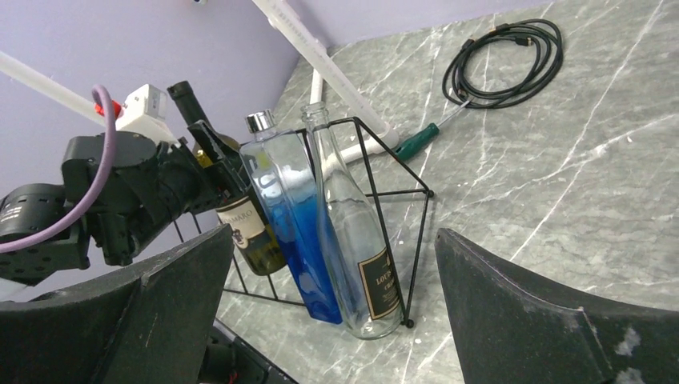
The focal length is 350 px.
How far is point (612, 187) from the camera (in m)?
0.399
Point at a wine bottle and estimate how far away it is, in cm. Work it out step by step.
Location: (359, 260)
Edge pixels: (312, 105), (382, 336)
Size in the image = √((382 - 312)² + (336 - 105)²) = 241 px
Actual size ≈ 29.5 cm
Distance = focal length · actual size / size in the image = 350 · 29.5 / 241 = 42.8 cm
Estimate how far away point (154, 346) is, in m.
0.090
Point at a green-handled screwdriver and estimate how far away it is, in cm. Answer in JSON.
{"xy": [415, 142], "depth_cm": 57.4}
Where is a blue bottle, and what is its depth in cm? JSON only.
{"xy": [272, 155], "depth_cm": 43.9}
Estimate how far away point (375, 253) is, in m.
0.414
